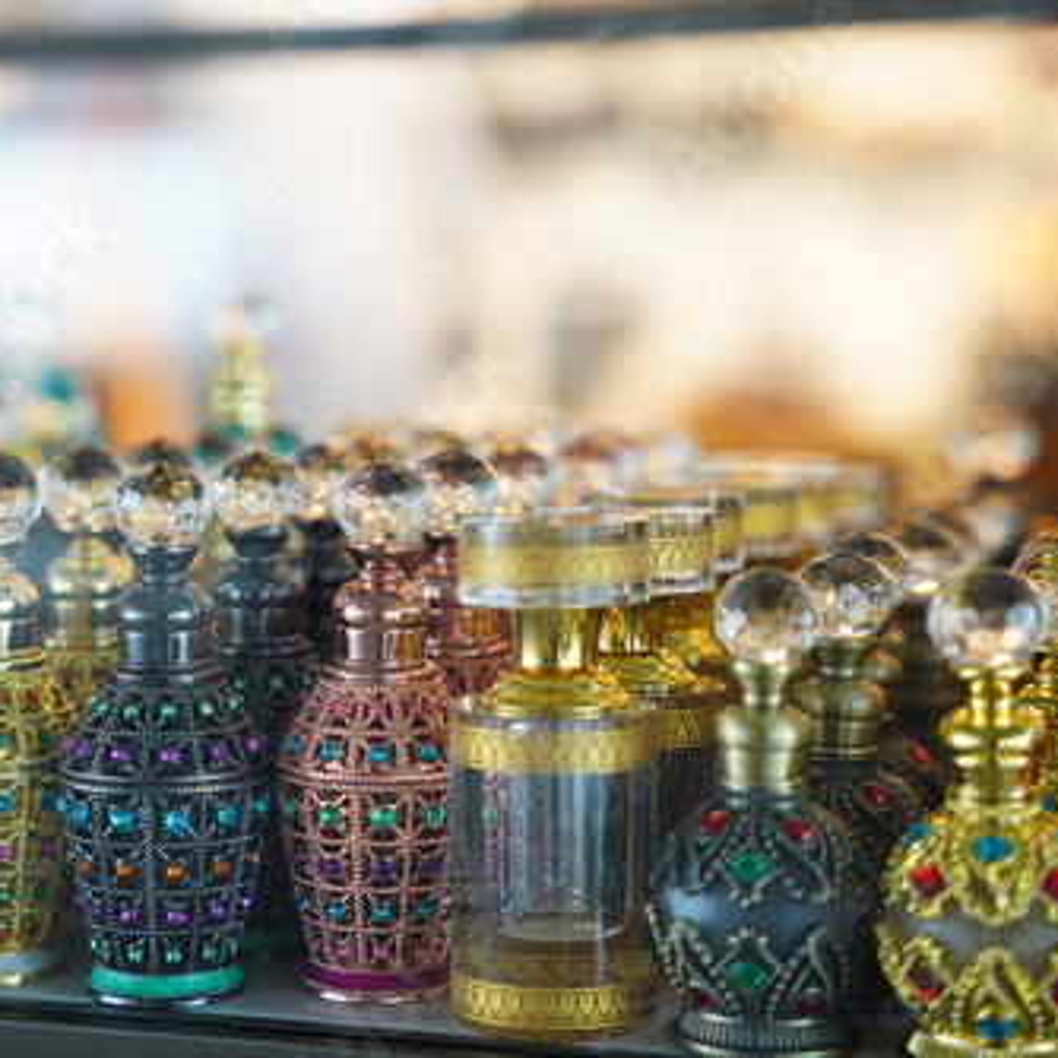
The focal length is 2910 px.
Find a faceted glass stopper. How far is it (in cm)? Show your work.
Position in the image: (989, 619)
Endpoints: (929, 625), (1046, 616)
Size in the image = √((1046 - 929)² + (625 - 616)²) = 117 px
Actual size ≈ 1.9 cm
Distance from the camera = focal length · actual size / size in the image = 2910 · 1.9 / 117 = 47.3 cm
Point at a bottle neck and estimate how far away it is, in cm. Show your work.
Position in the image: (993, 745)
Endpoints: (989, 673), (999, 803)
Size in the image = √((999 - 989)² + (803 - 673)²) = 130 px
Actual size ≈ 2.1 cm
Distance from the camera = focal length · actual size / size in the image = 2910 · 2.1 / 130 = 47.0 cm
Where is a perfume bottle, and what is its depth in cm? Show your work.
Position in the image: (163, 774)
Endpoints: (163, 464), (163, 1002)
Size in the image = 1002 - 464 = 538 px
Actual size ≈ 9.7 cm
Distance from the camera = focal length · actual size / size in the image = 2910 · 9.7 / 538 = 52.5 cm
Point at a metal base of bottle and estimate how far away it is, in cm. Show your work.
Position in the image: (166, 986)
Endpoints: (93, 989), (242, 983)
Size in the image = √((242 - 93)² + (989 - 983)²) = 149 px
Actual size ≈ 2.7 cm
Distance from the camera = focal length · actual size / size in the image = 2910 · 2.7 / 149 = 52.7 cm
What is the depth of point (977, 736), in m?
0.476
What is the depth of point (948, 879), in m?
0.473
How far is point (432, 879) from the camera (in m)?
0.529
